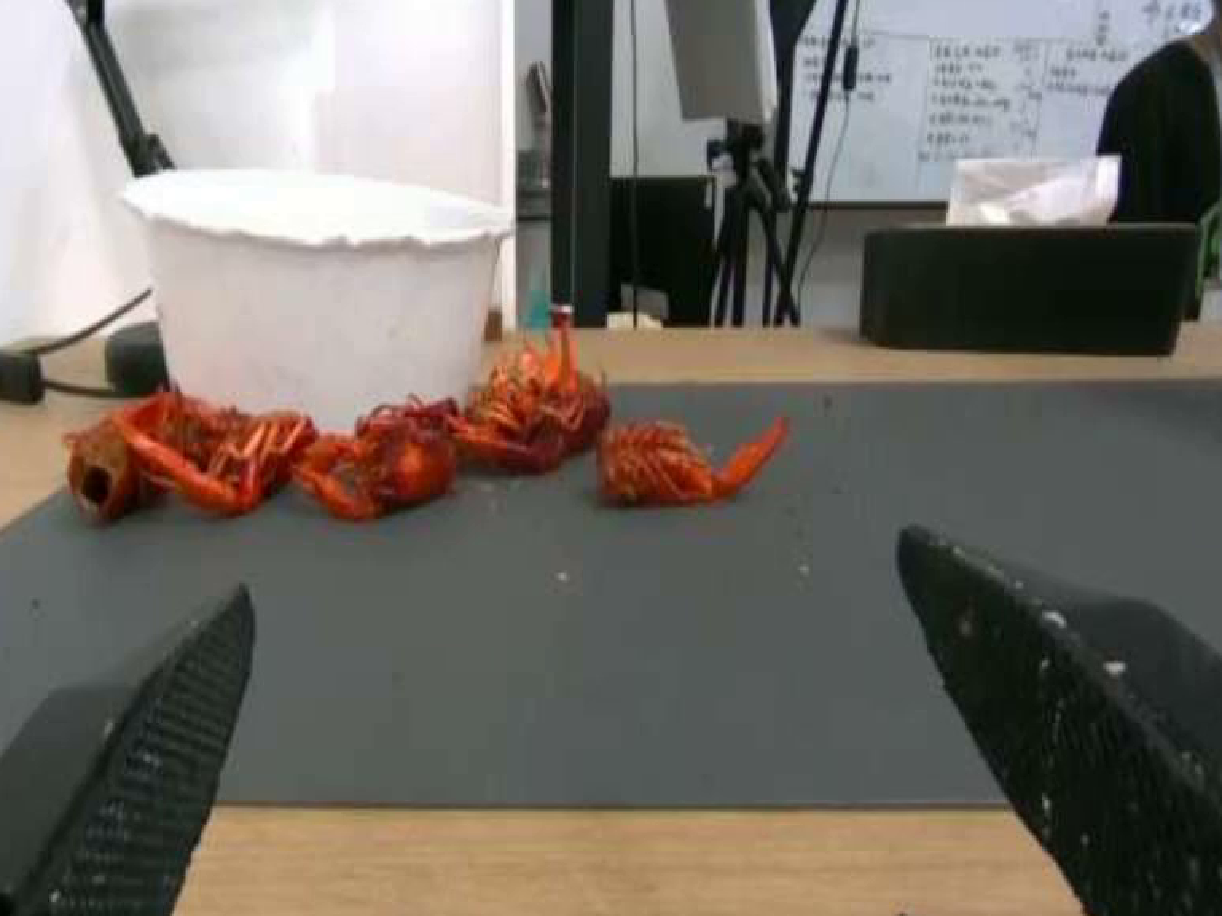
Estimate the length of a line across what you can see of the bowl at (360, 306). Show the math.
Actual size ≈ 17.8 cm
Opposite edges: (151, 275), (483, 325)
Size in the image = √((483 − 151)² + (325 − 275)²) = 336 px
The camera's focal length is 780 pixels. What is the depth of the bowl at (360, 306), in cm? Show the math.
Distance from the camera = focal length × actual size / size in the image = 780 × 17.8 / 336 = 41.3 cm
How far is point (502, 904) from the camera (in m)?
0.165
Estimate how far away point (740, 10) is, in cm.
119.0
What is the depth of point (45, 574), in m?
0.300
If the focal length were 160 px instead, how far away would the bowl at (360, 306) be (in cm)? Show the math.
Distance from the camera = focal length × actual size / size in the image = 160 × 17.8 / 336 = 8.5 cm
